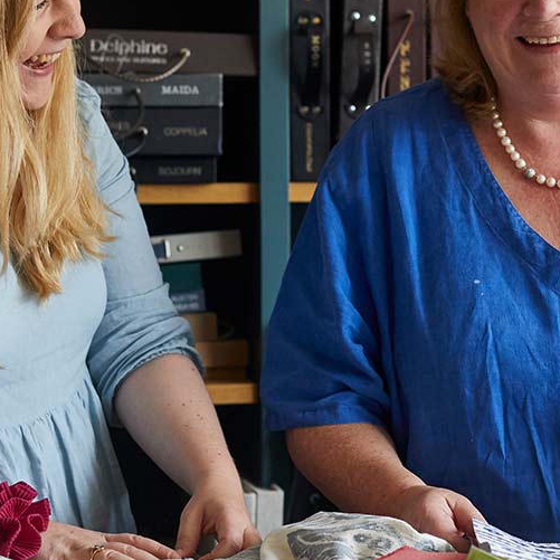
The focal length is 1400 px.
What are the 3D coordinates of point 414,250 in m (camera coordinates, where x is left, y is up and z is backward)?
(-0.15, 0.03, -1.53)

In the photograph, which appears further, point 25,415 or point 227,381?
point 227,381

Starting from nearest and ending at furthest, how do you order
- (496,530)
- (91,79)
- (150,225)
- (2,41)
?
(496,530) → (2,41) → (91,79) → (150,225)

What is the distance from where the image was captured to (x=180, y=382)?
169cm

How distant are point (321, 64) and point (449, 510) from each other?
1.20 meters

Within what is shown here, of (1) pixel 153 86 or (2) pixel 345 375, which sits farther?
(1) pixel 153 86

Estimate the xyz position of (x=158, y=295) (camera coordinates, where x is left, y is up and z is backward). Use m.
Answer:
(0.15, -0.02, -1.75)

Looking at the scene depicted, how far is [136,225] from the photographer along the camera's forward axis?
175cm

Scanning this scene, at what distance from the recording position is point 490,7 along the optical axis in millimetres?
1550

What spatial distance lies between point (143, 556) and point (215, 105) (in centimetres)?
114

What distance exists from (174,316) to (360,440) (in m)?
0.36

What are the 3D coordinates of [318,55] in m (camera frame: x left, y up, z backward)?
(-0.06, 0.38, -2.35)

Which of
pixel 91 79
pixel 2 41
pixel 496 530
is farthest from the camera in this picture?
pixel 91 79

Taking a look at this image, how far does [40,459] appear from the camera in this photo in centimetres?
156

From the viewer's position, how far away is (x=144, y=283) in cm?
173

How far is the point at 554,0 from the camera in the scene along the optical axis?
1503mm

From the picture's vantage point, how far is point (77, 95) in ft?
5.75

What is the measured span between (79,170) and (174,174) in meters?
0.72

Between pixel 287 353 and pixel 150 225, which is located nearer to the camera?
pixel 287 353

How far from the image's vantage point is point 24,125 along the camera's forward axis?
1544mm

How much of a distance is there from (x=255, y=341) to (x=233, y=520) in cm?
97

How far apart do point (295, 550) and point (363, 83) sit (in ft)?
4.36

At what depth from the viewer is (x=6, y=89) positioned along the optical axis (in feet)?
4.95
